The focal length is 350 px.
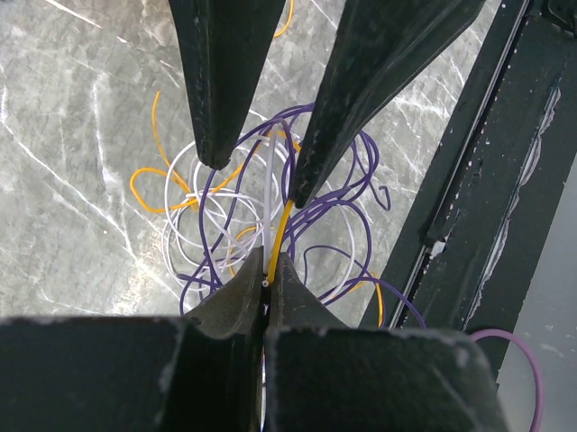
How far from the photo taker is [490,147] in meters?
0.373

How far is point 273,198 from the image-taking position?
330mm

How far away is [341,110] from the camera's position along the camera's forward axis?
79mm

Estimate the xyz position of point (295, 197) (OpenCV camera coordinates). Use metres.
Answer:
(0.002, -0.006, 0.104)

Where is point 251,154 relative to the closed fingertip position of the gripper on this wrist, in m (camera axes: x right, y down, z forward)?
(-0.027, -0.076, 0.175)

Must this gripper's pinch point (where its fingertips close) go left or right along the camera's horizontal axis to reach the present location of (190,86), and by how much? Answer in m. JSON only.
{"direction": "left", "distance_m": 0.020}

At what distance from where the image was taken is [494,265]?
0.364 meters

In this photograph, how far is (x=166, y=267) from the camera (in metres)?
0.306

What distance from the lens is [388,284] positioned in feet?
1.135

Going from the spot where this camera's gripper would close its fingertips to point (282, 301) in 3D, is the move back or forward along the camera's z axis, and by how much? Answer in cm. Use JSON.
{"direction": "back", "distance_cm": 5.9}

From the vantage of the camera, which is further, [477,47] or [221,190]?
[477,47]

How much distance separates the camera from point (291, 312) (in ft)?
0.273

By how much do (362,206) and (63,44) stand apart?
0.302 meters

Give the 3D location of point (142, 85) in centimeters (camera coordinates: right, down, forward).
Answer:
(-12.7, -11.7, 30.9)

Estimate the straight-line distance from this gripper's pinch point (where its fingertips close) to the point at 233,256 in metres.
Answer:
0.174

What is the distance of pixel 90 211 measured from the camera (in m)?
0.296

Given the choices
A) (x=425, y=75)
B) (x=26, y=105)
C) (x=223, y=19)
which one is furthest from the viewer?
(x=425, y=75)

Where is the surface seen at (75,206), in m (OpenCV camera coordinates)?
(-0.178, -0.010, 0.294)

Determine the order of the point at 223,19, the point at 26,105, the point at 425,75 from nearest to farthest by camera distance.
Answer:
the point at 223,19
the point at 26,105
the point at 425,75

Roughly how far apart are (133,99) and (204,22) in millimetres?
263

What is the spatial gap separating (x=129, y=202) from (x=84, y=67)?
12.2cm

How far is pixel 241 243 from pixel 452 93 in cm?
27.0

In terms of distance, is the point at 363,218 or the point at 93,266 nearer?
the point at 93,266

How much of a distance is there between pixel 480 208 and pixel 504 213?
0.093ft

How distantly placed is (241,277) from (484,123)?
0.367m

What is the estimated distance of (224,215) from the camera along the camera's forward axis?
12.51 inches
